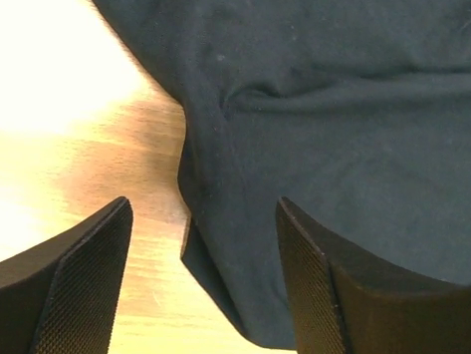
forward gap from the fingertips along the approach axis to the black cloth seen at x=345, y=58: 10.7 centimetres.
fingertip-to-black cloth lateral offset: Right: 8.1 centimetres.
